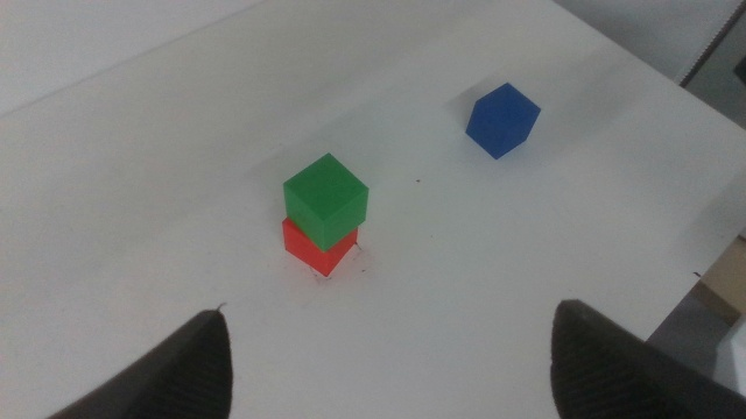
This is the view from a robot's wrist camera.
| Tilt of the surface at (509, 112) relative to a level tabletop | 5 degrees |
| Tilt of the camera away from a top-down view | 32 degrees |
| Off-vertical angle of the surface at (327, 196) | 81 degrees |
